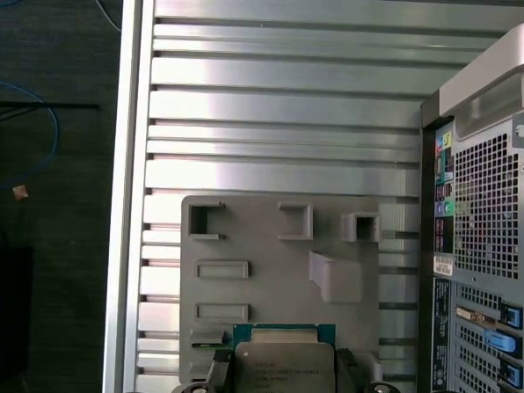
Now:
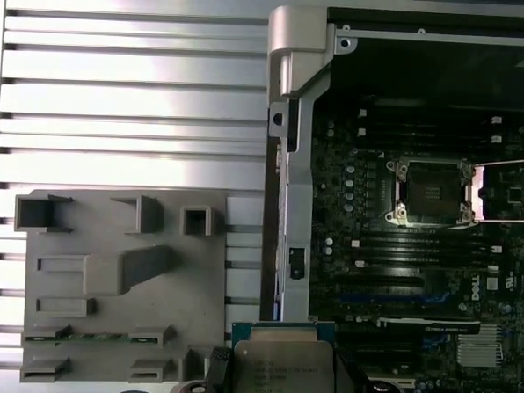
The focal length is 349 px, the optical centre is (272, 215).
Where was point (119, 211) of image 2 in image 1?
[275, 217]
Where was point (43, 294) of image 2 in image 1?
[201, 301]
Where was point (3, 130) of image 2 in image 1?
[153, 137]
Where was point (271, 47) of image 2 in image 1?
[516, 60]
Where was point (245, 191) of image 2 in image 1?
[397, 197]
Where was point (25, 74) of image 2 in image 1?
[176, 80]
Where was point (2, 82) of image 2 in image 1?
[151, 88]
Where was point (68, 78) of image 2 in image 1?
[218, 85]
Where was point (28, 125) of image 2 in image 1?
[179, 131]
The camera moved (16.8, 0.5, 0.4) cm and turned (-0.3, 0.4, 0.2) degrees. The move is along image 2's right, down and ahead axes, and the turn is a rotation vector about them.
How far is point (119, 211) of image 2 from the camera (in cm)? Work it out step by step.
In image 1: (275, 217)
Lens distortion: small
Without the rotation = (275, 217) rotated by (0.3, -0.4, -0.2) degrees = (273, 215)
Disparity in x = 273 - 119 = 154 px
Pixels from centre = 273 - 272 = 1 px
Depth = (focal length * move right - pixels from centre * move ahead) / disparity = (349 * 16.8 - 1 * 0.4) / 154 = (5863.2 - 0.4) / 154 = 5862.8 / 154 = 38.1 cm
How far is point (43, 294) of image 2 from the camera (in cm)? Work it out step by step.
In image 1: (201, 301)
Lens distortion: small
Without the rotation = (201, 301) rotated by (0.3, -0.4, -0.2) degrees = (199, 299)
Disparity in x = 199 - 43 = 156 px
Pixels from centre = 199 - 272 = -73 px
Depth = (focal length * move right - pixels from centre * move ahead) / disparity = (349 * 16.8 - (-73) * 0.4) / 156 = (5863.2 - (-29.2)) / 156 = 5892.4 / 156 = 37.8 cm
